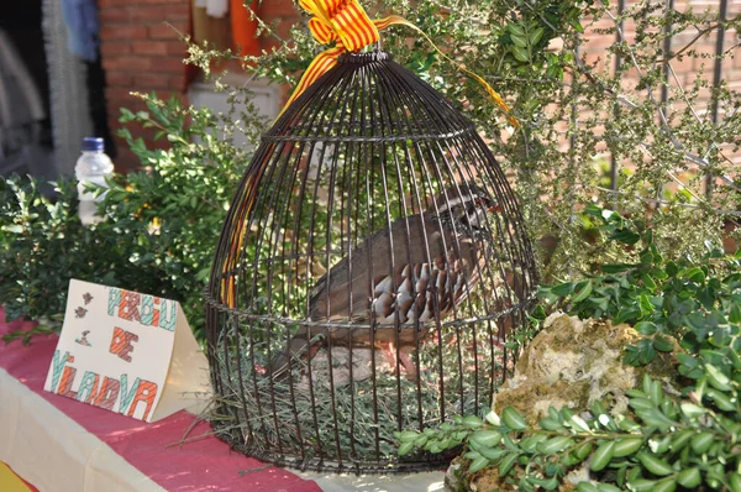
Sanity check: how long is the brown bird really?
A. 0.19 meters
B. 0.95 meters
C. 0.56 meters
D. 0.33 meters
D.
The brown bird less wide than 0.049 meters?
A. Yes
B. No
B.
To pick up the plastic water bottle, how wide is it across?
A. 0.10 meters
B. 0.05 meters
C. 0.07 meters
C.
How wide is the metal birdcage from the gripper's point of view?
A. 0.61 meters
B. 1.02 meters
C. 0.37 meters
D. 0.22 meters
C.
Looking at the picture, what's the actual width of the white handwritten sign?
A. 0.31 meters
B. 0.16 meters
C. 0.08 meters
D. 0.60 meters
B.
Which of the brown bird and the porous rock is at the greater distance from the camera?
A. the porous rock
B. the brown bird
B.
